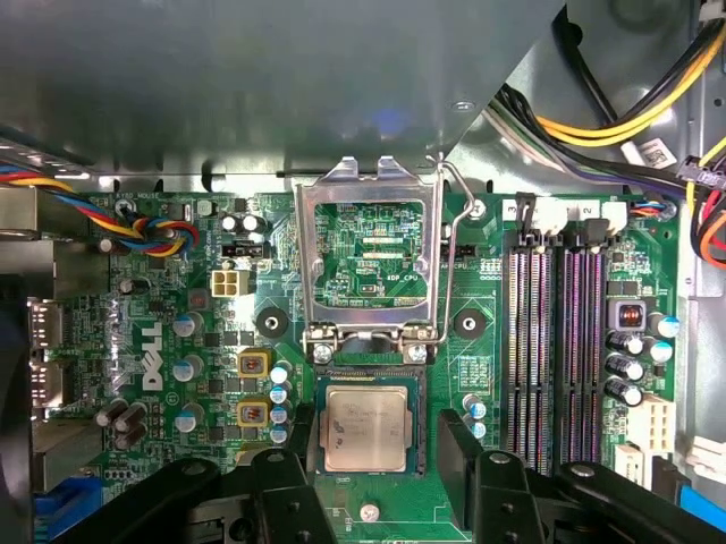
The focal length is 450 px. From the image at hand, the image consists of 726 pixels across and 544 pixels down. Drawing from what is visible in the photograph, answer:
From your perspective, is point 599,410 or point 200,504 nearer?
point 200,504

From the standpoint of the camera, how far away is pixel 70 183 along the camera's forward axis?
7.03 inches

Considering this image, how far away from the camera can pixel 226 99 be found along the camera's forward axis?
9.8 centimetres

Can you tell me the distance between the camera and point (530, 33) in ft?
0.229

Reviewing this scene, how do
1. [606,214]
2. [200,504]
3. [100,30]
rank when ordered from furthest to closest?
[606,214]
[200,504]
[100,30]

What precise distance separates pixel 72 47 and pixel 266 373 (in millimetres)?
119

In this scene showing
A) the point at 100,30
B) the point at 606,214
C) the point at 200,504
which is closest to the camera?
the point at 100,30

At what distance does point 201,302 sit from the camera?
0.562 feet

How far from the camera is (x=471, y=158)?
0.180 metres

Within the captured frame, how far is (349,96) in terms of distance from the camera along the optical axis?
9.8 cm

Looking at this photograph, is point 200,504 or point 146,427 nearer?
point 200,504

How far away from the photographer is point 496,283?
0.171 metres

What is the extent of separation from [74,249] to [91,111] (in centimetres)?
6.4

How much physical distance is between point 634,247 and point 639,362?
0.044 meters

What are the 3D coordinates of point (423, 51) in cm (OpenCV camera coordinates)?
(1.1, -3.9, 7.6)

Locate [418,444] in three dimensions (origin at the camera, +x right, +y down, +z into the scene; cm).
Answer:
(2.2, 6.3, 17.1)

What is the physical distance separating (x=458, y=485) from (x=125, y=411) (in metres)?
0.124

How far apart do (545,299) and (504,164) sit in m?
0.056

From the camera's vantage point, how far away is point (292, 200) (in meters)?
0.171

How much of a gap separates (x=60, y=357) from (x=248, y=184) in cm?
9.9

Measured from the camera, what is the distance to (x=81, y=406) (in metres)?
0.173

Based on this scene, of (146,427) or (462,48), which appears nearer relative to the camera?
(462,48)

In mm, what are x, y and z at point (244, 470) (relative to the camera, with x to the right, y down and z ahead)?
(-28, 47, 110)
